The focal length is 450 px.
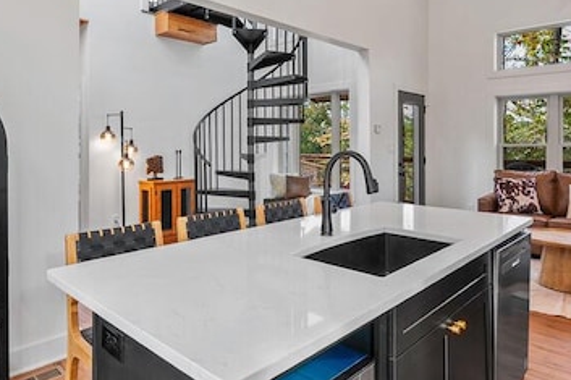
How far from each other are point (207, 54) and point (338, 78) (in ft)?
7.18

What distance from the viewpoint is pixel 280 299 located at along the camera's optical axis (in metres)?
1.28

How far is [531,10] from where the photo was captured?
610 centimetres

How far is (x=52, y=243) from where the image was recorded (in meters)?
2.77

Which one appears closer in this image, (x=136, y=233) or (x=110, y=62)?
(x=136, y=233)

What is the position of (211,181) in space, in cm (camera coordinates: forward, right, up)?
(674, -112, 14)

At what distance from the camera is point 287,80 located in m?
5.32

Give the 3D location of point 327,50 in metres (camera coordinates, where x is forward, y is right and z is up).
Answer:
(7.46, 0.70, 2.36)

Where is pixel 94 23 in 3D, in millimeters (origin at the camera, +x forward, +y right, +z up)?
(5250, -2344, 2048)

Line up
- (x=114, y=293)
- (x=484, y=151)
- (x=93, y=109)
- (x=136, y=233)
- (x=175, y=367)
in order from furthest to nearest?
(x=484, y=151) → (x=93, y=109) → (x=136, y=233) → (x=114, y=293) → (x=175, y=367)

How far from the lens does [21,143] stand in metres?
2.57

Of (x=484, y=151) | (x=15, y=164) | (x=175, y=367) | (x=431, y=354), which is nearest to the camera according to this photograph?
(x=175, y=367)

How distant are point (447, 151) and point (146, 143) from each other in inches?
175

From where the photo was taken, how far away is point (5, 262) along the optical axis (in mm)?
2227

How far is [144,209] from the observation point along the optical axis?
18.8 feet

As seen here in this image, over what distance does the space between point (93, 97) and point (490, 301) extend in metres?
4.87

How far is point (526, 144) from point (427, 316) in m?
5.81

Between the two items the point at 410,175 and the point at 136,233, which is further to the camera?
the point at 410,175

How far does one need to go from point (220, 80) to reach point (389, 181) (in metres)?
2.94

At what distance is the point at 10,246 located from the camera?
2.58 m

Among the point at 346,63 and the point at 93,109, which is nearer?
the point at 93,109

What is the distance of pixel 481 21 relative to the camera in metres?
6.50

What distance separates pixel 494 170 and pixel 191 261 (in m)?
5.97
